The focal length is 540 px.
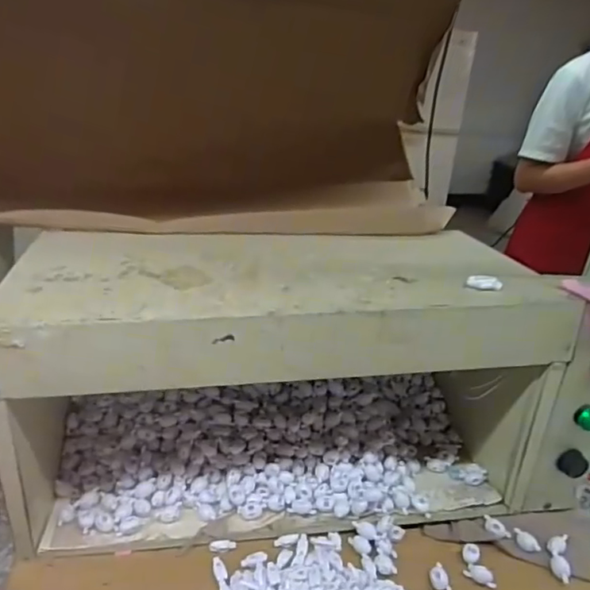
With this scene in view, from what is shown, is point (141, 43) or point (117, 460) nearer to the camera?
point (117, 460)

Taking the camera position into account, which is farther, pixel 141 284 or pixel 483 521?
pixel 483 521

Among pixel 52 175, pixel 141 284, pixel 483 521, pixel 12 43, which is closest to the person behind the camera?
pixel 141 284

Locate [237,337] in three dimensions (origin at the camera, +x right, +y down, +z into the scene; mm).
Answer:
(-55, 41, 508)

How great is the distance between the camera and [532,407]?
620 mm

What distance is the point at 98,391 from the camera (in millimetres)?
486

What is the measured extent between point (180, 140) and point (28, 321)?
0.54 metres

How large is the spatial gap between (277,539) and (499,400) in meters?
0.32

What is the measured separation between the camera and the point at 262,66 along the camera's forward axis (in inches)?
35.76

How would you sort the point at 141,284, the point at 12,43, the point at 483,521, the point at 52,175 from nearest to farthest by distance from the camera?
the point at 141,284 < the point at 483,521 < the point at 12,43 < the point at 52,175

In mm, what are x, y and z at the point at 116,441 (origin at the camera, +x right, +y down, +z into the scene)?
(-228, 188, 676)

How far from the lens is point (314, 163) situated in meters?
0.95

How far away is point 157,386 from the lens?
0.50 meters

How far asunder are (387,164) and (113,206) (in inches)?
18.47

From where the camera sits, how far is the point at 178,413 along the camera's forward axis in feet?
2.33

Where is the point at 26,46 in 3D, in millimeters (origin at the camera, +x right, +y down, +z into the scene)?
(-391, -359, 815)

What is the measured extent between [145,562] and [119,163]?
2.068ft

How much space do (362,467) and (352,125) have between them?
55.6 centimetres

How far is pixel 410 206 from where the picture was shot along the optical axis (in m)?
0.84

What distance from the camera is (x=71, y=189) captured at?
90.3 centimetres

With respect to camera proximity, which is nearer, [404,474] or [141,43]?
[404,474]

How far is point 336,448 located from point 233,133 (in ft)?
1.82

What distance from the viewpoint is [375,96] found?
91.0 cm
